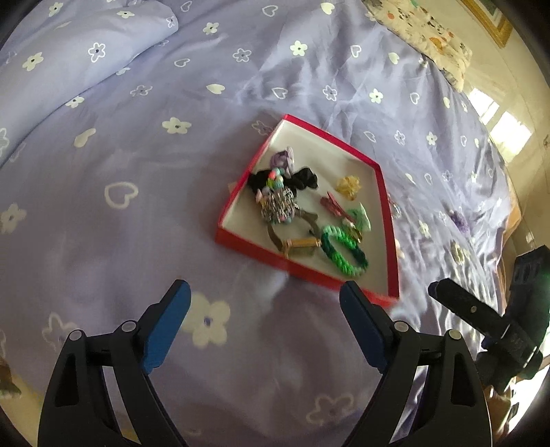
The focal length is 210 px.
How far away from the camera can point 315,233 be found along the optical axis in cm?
23.3

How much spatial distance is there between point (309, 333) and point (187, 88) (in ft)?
1.409

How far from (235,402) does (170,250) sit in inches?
5.39

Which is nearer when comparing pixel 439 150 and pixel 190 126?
pixel 190 126

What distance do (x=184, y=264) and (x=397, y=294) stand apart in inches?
8.90

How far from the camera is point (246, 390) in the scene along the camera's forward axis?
12.6 cm

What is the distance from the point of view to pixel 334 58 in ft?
1.261

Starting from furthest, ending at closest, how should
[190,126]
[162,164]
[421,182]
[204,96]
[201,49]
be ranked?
[421,182] > [201,49] > [204,96] > [190,126] > [162,164]

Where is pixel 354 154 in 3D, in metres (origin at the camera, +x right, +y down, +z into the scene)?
(0.175, -0.140, 0.373)

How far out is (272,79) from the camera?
0.404 m

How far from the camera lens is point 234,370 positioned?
0.437 feet

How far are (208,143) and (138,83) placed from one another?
0.242 m

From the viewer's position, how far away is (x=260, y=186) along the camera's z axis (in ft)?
0.775

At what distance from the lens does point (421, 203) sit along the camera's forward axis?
391mm

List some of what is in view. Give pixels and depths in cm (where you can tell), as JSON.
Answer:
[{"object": "puffy pillow", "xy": [86, 45]}, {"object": "big bed", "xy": [172, 179], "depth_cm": 21.4}, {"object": "cream pillow", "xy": [426, 34]}]

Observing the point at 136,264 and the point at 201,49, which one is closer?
the point at 136,264

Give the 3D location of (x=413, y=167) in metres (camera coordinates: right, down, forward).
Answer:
(0.413, -0.163, 0.471)

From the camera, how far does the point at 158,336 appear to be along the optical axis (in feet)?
0.223
